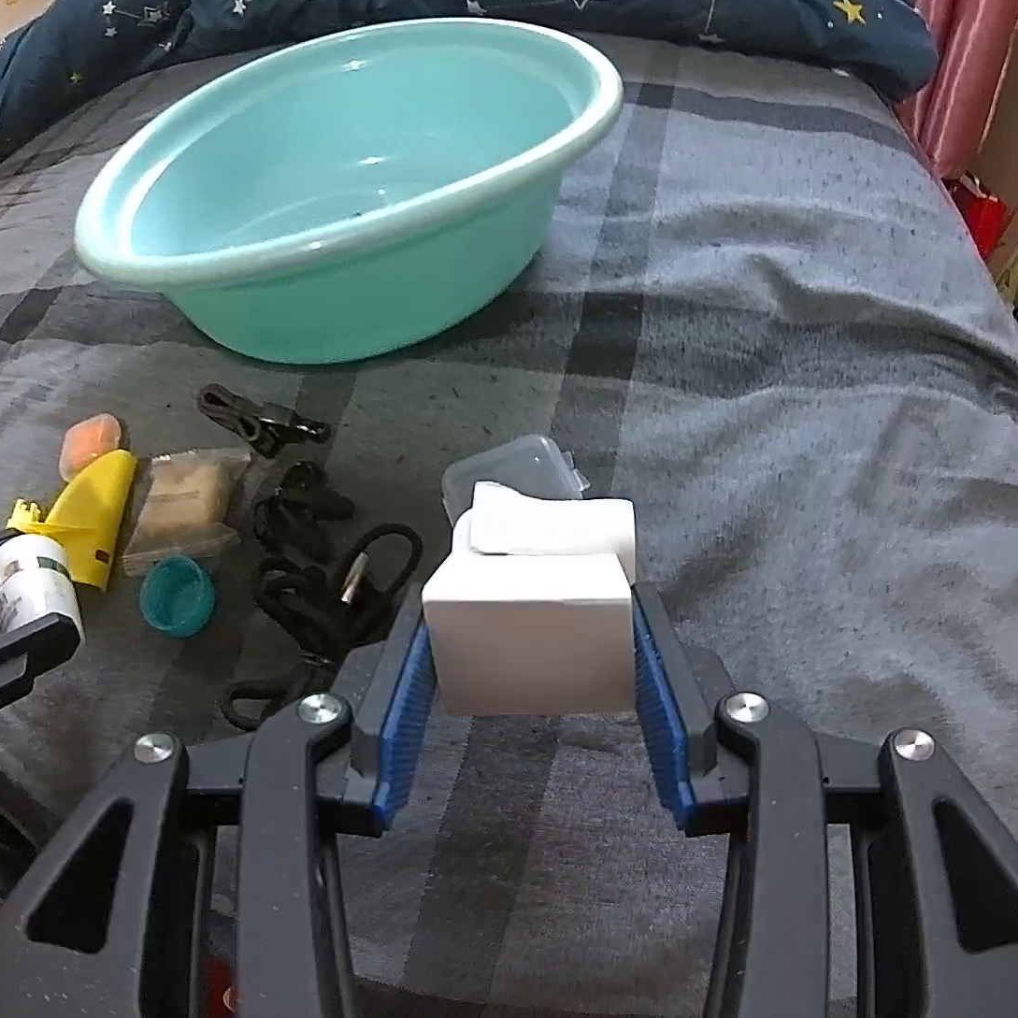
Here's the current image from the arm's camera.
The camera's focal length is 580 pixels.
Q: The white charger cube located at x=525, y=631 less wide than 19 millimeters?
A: No.
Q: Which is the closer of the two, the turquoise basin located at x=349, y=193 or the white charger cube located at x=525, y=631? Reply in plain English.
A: Of the turquoise basin located at x=349, y=193 and the white charger cube located at x=525, y=631, the shallower in depth is the white charger cube.
